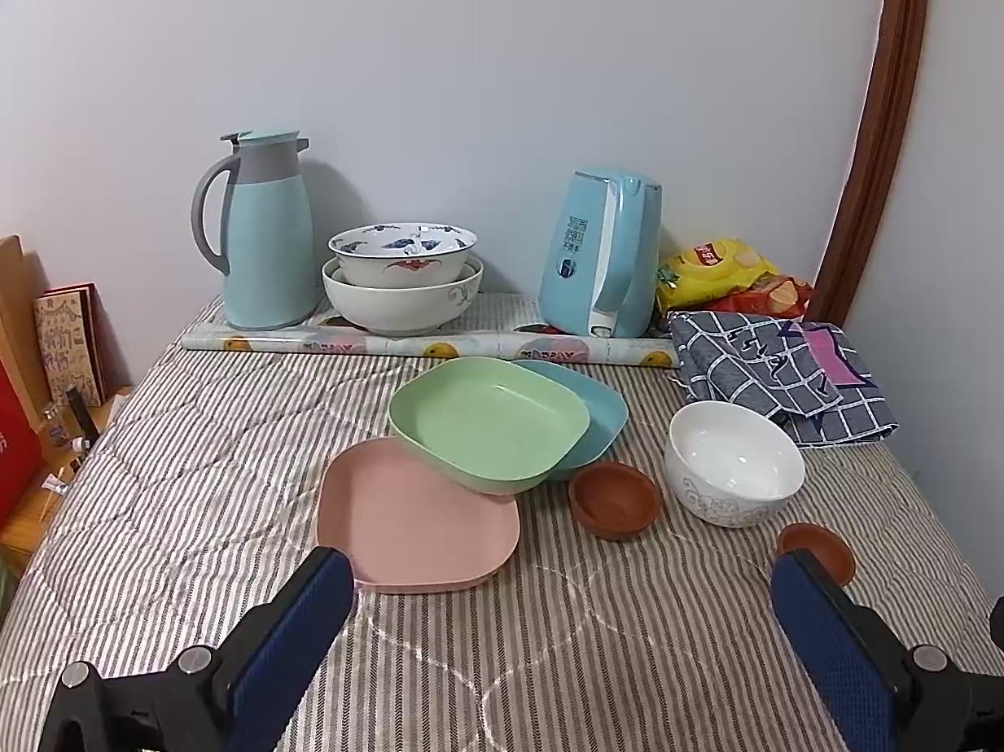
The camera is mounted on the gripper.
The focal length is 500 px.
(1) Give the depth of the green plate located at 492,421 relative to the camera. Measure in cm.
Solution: 41.0 centimetres.
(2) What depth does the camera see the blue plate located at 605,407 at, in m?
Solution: Somewhere near 0.477 metres.
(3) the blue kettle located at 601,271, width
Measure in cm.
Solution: About 12.8 centimetres, judging by the image.
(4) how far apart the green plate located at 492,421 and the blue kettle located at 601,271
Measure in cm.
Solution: Approximately 23.7 centimetres.
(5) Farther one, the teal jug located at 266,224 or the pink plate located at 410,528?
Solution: The teal jug, I'd say.
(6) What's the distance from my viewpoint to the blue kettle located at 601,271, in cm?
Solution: I'd say 54.6 centimetres.
